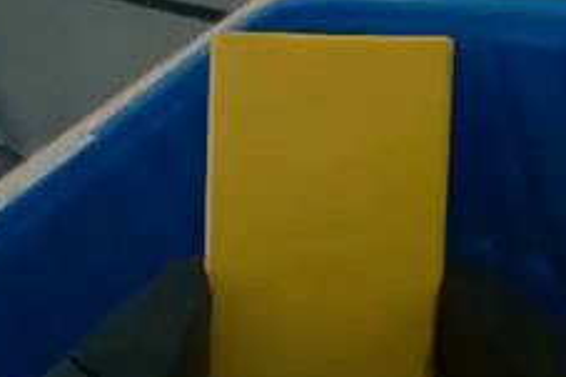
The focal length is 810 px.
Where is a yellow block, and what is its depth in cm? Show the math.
Pixel: (332, 103)
Endpoints: (209, 275), (436, 283)
Span in pixels = √((436 − 209)² + (283 − 275)²) = 227 px
Physical span ≈ 2.7 cm
Depth = focal length × physical span ÷ span in pixels = 810 × 2.7 ÷ 227 = 9.6 cm
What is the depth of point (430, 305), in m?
0.10
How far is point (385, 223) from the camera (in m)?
0.10
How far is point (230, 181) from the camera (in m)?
0.10
